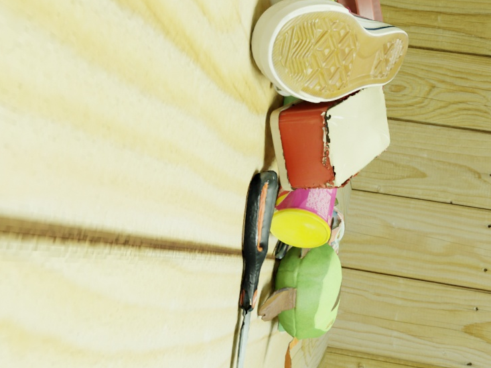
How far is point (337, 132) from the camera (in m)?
0.617
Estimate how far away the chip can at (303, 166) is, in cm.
76.2
